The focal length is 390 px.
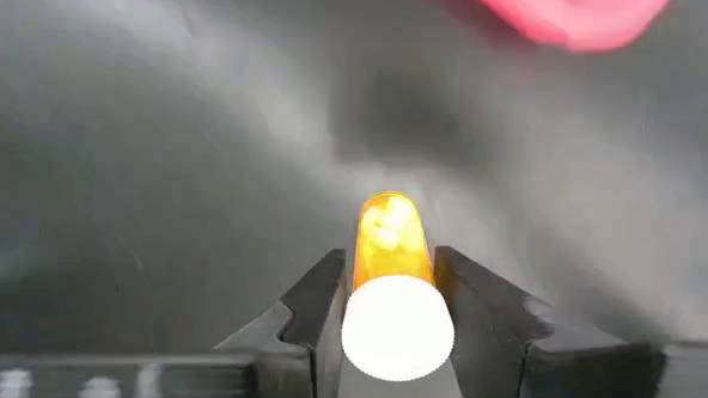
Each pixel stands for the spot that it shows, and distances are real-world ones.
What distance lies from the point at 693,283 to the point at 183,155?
33.9 centimetres

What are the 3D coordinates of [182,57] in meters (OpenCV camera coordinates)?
(-0.111, -0.091, 0.252)

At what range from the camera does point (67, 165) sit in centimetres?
28.8

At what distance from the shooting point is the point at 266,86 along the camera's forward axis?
0.25 meters

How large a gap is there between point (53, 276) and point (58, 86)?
0.15m

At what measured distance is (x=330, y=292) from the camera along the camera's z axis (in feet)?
0.26

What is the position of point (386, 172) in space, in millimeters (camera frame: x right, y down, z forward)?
(21, -17, 248)

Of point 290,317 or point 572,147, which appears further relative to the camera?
point 572,147

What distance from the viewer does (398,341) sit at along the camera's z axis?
0.289ft

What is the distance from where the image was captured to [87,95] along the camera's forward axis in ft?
0.89

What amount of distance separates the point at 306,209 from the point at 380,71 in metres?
0.10

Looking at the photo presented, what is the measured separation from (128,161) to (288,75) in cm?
13.5

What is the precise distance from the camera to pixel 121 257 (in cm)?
30.1

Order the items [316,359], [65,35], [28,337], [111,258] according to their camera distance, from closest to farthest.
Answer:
[316,359] < [65,35] < [111,258] < [28,337]

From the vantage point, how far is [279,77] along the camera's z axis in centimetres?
24.4

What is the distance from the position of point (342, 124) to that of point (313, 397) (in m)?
0.20

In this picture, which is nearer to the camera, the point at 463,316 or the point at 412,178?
the point at 463,316

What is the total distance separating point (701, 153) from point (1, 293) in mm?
521

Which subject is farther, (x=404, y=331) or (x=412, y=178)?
(x=412, y=178)

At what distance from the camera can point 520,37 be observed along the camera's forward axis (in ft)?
0.70

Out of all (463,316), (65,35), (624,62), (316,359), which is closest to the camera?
(316,359)

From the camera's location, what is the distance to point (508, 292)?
0.246 ft

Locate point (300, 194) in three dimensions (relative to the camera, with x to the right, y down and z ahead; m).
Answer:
(-0.035, -0.003, 0.262)
